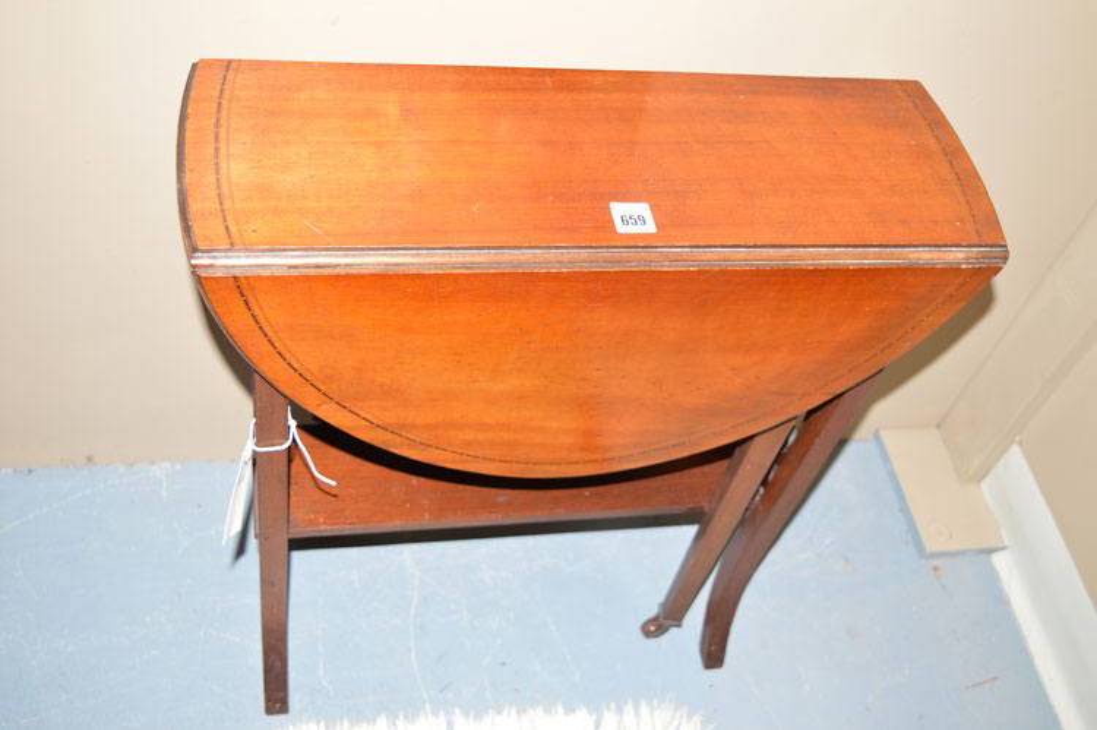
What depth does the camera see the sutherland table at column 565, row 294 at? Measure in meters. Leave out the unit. 1.17
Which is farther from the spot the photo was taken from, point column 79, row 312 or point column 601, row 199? point column 79, row 312
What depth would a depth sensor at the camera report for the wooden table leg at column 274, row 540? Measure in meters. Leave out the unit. 1.38
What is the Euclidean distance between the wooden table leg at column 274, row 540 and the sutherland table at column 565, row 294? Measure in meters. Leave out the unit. 0.40
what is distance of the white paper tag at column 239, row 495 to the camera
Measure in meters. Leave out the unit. 1.33
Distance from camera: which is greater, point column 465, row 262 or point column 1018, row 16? point column 1018, row 16
